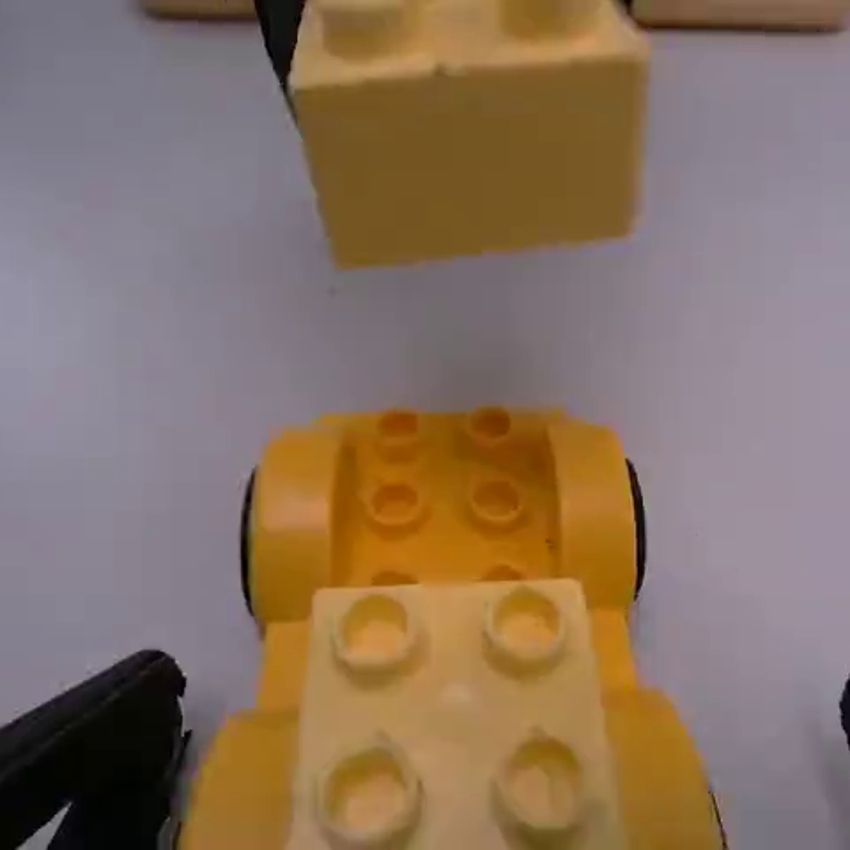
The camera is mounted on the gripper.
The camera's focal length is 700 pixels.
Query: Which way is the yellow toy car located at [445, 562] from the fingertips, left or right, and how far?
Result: Around 1.1 centimeters left.
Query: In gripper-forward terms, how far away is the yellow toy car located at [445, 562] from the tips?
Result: 1.6 centimeters ahead.
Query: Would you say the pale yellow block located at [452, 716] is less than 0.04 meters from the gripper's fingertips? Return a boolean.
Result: true
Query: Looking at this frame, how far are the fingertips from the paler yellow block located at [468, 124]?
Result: Estimated at 7.1 centimeters.
